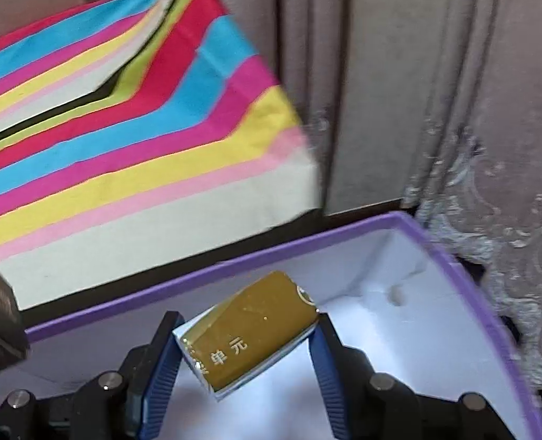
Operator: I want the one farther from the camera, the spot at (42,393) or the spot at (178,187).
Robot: the spot at (178,187)
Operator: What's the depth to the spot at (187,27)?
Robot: roughly 331 millimetres
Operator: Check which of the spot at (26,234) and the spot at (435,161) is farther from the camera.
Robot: the spot at (435,161)
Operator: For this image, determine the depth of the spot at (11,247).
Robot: roughly 220 millimetres
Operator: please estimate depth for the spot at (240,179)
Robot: roughly 276 millimetres
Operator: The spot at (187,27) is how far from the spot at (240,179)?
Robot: roughly 217 millimetres
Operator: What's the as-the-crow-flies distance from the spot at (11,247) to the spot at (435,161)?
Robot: roughly 971 millimetres
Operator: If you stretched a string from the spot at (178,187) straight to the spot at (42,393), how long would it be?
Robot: roughly 206 millimetres
